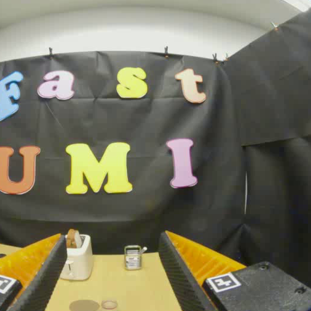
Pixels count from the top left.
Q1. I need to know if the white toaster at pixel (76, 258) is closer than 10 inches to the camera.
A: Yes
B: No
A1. B: No

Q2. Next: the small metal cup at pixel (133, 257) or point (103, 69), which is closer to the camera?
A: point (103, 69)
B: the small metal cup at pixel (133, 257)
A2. B: the small metal cup at pixel (133, 257)

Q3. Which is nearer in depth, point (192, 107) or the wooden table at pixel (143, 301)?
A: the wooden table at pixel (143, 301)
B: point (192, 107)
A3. A: the wooden table at pixel (143, 301)

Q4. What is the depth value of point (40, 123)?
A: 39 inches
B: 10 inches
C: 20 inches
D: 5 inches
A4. A: 39 inches

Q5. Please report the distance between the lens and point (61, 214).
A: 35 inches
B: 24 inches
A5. A: 35 inches

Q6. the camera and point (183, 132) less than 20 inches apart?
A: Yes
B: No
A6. B: No

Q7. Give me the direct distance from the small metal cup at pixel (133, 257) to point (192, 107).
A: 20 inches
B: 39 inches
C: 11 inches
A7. B: 39 inches

